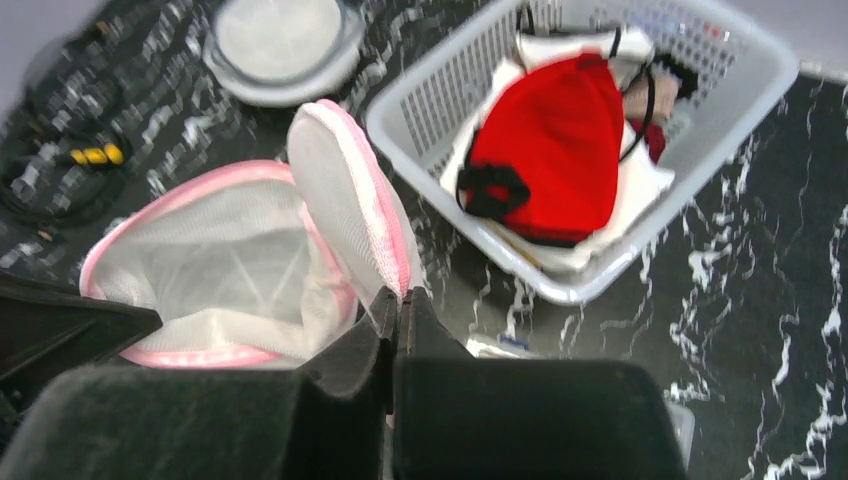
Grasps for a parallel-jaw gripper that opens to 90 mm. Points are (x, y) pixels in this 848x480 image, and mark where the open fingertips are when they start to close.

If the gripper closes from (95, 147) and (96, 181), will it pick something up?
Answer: Yes

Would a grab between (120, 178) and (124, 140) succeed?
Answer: Yes

